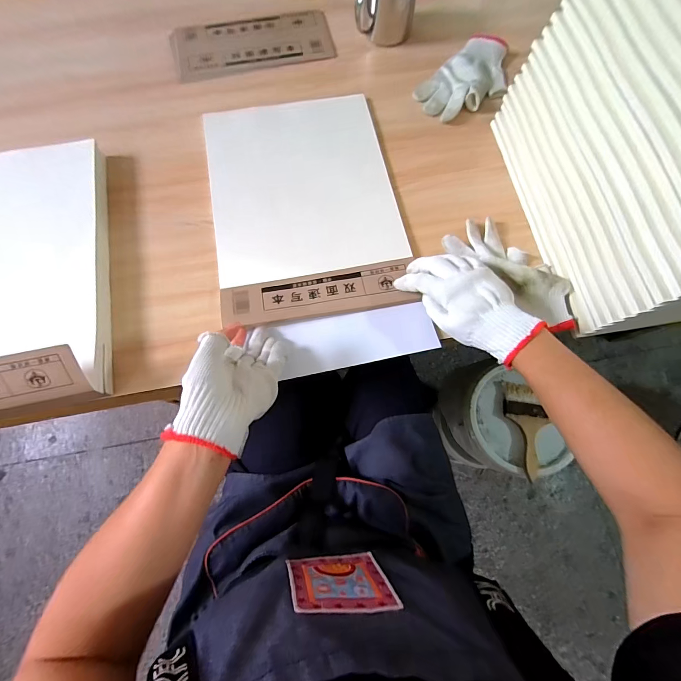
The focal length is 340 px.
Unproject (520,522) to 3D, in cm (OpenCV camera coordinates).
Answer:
(59.2, 59.8, 111.9)

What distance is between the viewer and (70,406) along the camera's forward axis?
39.6 centimetres

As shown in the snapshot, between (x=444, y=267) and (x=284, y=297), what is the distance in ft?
0.663

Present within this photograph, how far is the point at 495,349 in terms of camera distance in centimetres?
36.0

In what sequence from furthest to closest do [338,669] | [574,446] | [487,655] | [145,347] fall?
[145,347] → [574,446] → [487,655] → [338,669]

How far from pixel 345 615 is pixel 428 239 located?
0.430 meters

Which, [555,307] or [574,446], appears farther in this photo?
[555,307]

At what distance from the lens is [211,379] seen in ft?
1.004

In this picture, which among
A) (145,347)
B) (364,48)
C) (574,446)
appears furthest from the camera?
(364,48)

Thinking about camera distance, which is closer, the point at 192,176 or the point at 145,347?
the point at 145,347

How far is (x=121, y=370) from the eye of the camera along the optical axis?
418mm

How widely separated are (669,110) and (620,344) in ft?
4.307

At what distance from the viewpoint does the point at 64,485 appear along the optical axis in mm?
1132

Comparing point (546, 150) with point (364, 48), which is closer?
point (546, 150)

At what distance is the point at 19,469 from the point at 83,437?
8.60 inches

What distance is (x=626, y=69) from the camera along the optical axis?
1.098 ft

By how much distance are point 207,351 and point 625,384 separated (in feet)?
5.341

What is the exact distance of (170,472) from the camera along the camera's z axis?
284mm

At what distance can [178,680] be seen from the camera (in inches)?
7.72

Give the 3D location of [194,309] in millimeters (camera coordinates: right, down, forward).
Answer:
(-192, -41, 449)

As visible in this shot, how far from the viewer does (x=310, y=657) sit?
199 millimetres

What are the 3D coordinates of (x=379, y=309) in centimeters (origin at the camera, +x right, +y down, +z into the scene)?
(5.2, -4.1, 45.3)

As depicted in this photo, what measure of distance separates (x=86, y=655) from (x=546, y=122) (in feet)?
2.330
